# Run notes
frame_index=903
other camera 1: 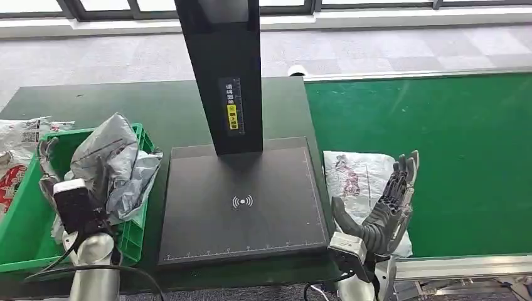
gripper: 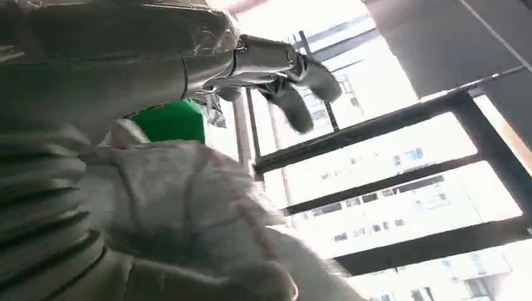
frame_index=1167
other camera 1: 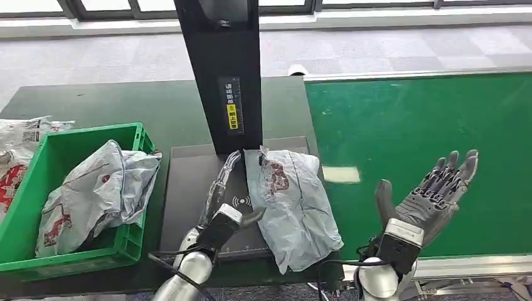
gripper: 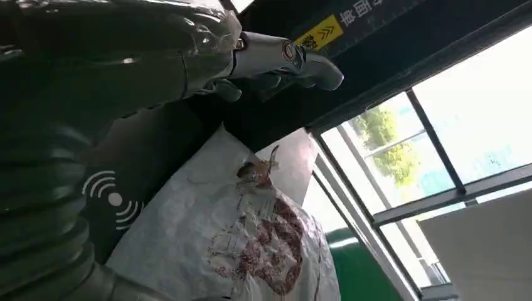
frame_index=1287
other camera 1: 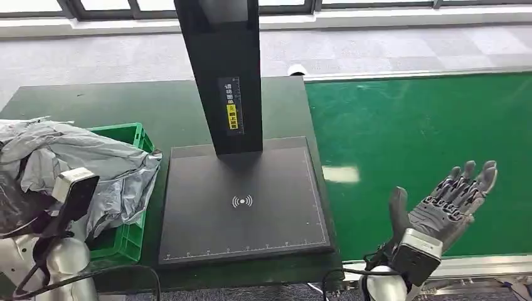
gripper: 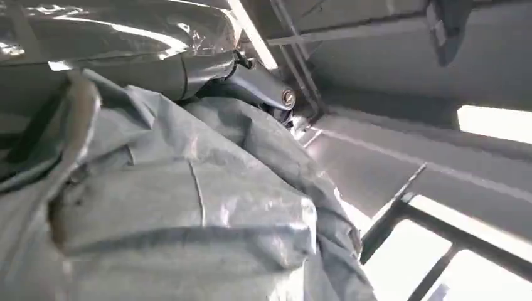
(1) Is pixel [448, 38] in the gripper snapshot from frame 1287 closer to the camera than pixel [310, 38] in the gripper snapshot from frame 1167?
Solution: nope
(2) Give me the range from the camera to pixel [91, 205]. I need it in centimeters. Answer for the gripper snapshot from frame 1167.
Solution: 21 cm
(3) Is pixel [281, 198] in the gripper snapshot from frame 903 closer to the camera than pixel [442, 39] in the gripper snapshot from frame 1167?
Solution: nope
